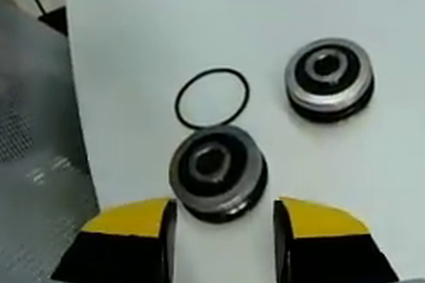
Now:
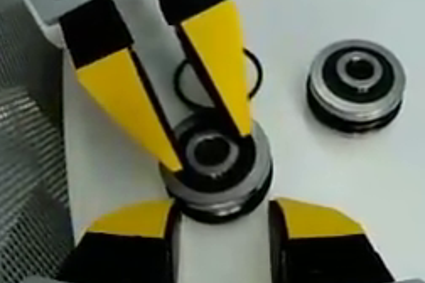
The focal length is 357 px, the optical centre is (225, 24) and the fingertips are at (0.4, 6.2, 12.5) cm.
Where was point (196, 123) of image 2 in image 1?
[195, 140]
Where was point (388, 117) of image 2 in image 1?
[361, 101]
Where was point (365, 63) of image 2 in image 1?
[331, 58]
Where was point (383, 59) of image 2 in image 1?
[348, 51]
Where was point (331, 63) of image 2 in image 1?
[301, 65]
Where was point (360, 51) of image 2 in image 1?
[325, 48]
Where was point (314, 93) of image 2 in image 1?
[292, 94]
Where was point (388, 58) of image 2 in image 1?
[352, 48]
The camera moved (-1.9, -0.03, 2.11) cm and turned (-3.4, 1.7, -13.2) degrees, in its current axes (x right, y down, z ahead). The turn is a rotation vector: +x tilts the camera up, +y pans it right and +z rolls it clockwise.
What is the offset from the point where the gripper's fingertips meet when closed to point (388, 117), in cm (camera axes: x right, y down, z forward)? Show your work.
Match in image 1: (361, 101)
Lens distortion: too large to triangulate
Depth by eye ≈ 13.1 cm
Right of the camera ≈ 6.6 cm
Down from the camera ≈ 3.7 cm
From the fingertips = (right, down, depth) - fingertips = (6.6, 3.7, 13.1) - (0.4, 6.2, 12.5) = (6.2, -2.5, 0.6) cm
If I closed now, would that point be between the fingertips? no
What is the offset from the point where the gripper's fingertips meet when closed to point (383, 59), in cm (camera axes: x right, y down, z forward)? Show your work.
Match in image 1: (348, 51)
Lens distortion: too large to triangulate
Depth by eye ≈ 14.3 cm
Right of the camera ≈ 6.8 cm
Down from the camera ≈ 1.5 cm
From the fingertips = (right, down, depth) - fingertips = (6.8, 1.5, 14.3) - (0.4, 6.2, 12.5) = (6.4, -4.7, 1.8) cm
If I closed now, would that point be between the fingertips? no
